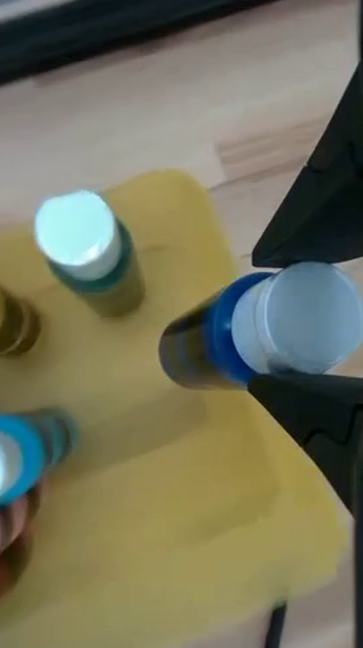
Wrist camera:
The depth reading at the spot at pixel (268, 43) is 27.4 cm.
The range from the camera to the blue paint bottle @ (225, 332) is 12.2 cm.
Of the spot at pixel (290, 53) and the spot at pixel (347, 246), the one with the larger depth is the spot at pixel (290, 53).
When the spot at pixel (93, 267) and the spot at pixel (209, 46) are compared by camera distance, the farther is the spot at pixel (209, 46).
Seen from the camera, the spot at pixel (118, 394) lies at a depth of 24.1 cm.
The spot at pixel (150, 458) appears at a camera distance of 23.7 cm.
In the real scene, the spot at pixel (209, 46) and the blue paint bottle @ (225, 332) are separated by 22.5 cm, point to point.
